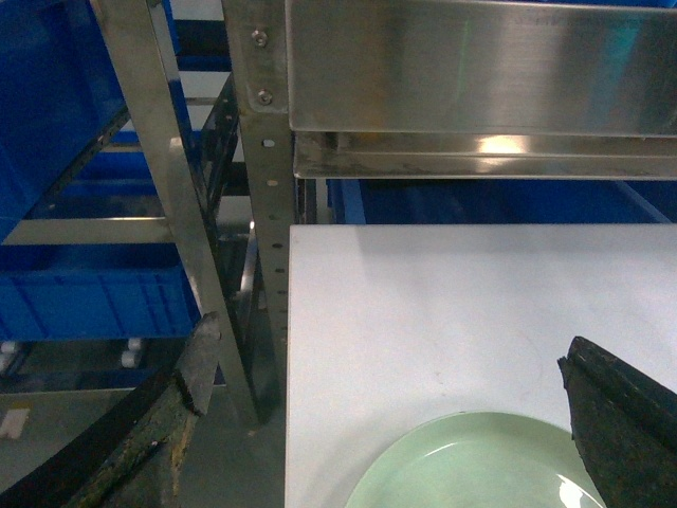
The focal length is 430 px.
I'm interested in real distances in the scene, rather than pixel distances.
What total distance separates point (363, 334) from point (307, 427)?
7.1 cm

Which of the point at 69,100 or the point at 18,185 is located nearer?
the point at 18,185

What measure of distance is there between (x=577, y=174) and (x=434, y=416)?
19.2 centimetres

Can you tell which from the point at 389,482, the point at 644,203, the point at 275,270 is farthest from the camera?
the point at 275,270

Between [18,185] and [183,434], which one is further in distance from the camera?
[18,185]

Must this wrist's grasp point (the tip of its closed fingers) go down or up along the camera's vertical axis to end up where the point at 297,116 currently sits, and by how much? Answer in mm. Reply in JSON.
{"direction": "up", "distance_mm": 104}

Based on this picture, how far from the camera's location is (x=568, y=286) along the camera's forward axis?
325 mm

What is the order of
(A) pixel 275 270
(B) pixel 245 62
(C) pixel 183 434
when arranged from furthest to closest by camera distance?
(A) pixel 275 270
(B) pixel 245 62
(C) pixel 183 434

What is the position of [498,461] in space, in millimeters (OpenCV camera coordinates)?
(83, 110, 232)

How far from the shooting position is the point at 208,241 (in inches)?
18.52

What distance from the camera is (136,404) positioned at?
7.5cm

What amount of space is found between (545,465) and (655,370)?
117 millimetres

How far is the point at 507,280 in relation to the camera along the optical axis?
0.32 metres

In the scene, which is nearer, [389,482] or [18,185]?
[389,482]

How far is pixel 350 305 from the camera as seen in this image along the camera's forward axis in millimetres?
301

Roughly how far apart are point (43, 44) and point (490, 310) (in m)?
0.51

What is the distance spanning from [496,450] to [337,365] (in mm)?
104

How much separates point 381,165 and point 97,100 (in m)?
0.47

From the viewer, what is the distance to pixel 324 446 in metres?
0.24

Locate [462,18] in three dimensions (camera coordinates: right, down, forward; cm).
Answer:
(5.7, -12.2, 21.0)

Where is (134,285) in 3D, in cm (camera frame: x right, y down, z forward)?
(-36.2, 3.9, 71.8)

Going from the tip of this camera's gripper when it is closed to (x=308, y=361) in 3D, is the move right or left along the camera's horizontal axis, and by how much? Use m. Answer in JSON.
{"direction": "left", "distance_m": 0.034}

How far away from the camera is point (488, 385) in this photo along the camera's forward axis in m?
0.27

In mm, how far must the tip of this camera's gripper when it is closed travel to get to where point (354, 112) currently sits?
173

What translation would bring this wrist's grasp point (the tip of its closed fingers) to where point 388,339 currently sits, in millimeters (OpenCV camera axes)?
(19, 29, 186)

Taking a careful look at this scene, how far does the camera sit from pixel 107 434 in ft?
0.23

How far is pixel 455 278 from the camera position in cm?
32.2
